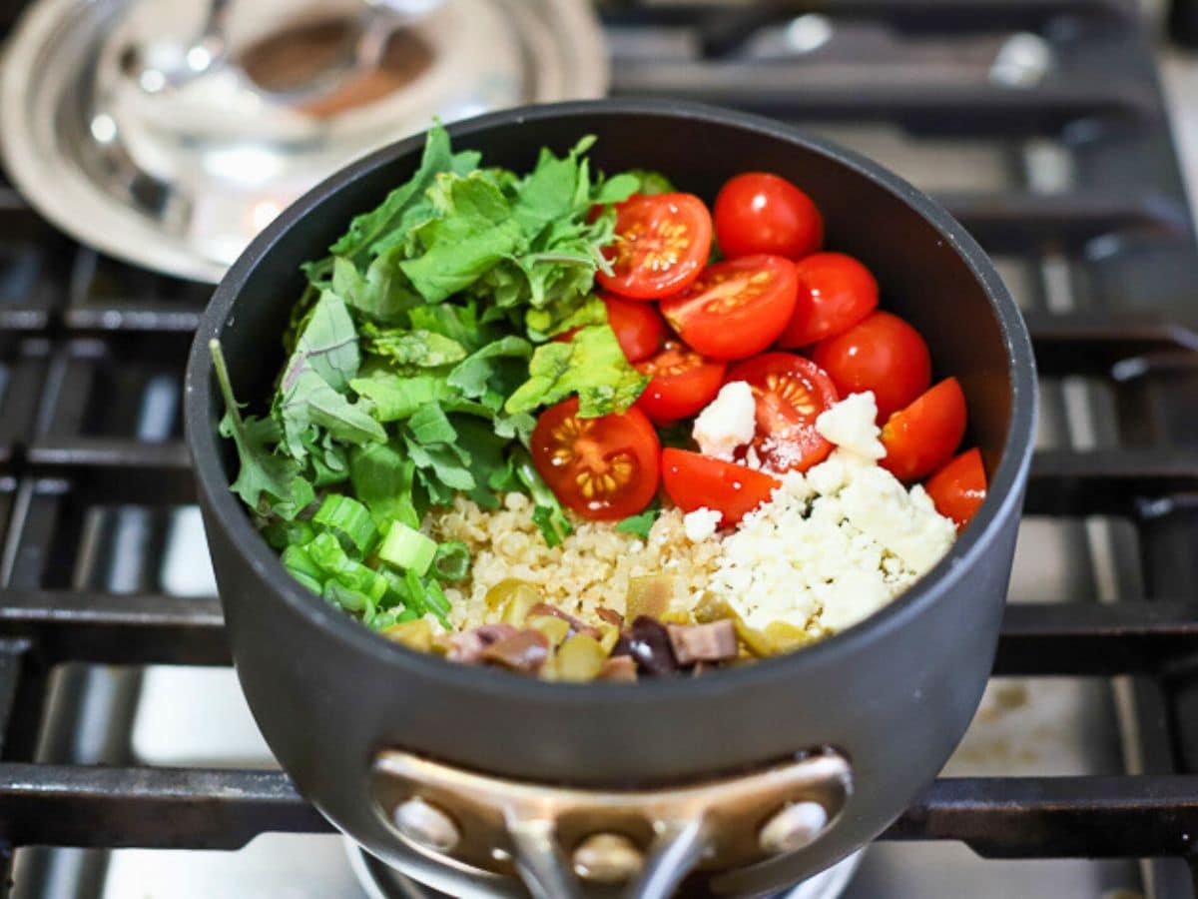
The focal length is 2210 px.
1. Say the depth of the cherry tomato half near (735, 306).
497 mm.
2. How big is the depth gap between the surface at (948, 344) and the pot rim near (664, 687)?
93 mm.
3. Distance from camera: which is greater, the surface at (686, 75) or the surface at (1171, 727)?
The surface at (686, 75).
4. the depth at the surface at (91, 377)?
581 mm.
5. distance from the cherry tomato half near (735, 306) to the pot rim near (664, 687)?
127 mm.
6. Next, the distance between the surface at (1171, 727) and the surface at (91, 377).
287 mm.
